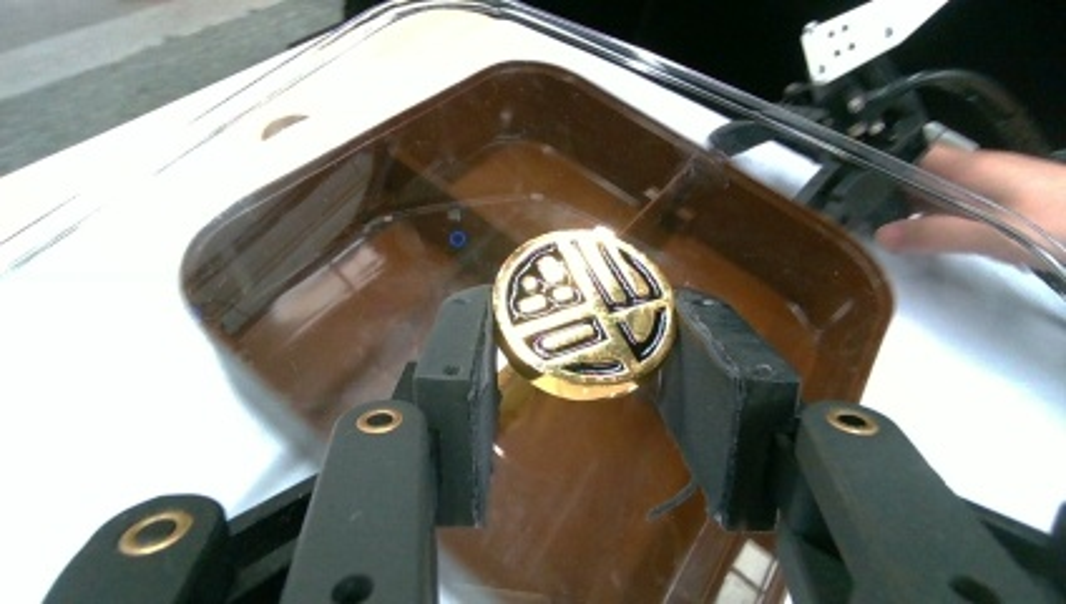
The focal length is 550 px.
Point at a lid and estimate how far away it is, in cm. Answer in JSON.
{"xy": [378, 76], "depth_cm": 40.1}
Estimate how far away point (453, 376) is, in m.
0.074
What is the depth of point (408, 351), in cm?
27.1
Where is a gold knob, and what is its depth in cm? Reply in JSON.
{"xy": [584, 308], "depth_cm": 9.7}
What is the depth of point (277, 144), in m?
0.344
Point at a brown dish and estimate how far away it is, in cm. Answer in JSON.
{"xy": [805, 252], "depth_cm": 31.1}
